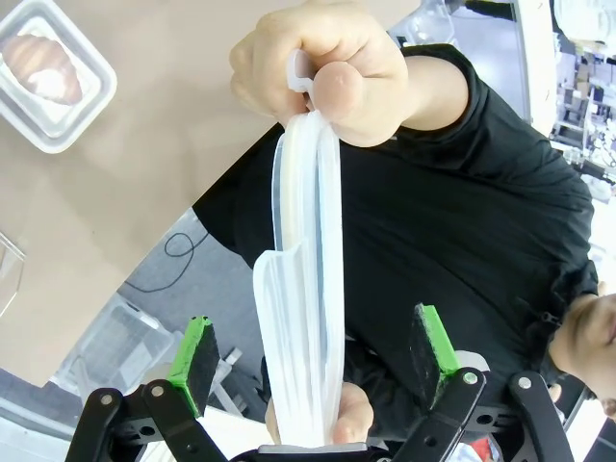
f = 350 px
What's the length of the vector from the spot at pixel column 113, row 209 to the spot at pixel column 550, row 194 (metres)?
Around 0.612 meters.
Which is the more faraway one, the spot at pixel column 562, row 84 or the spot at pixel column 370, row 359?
I think the spot at pixel column 562, row 84.
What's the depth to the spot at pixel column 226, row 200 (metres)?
0.650 meters.
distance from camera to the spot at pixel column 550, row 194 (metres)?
0.379 meters.
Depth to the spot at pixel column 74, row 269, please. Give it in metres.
Approximately 0.452 meters.
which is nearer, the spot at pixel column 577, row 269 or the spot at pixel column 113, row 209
It's the spot at pixel column 577, row 269.
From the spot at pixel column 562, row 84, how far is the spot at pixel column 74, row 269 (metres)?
About 5.266 meters.
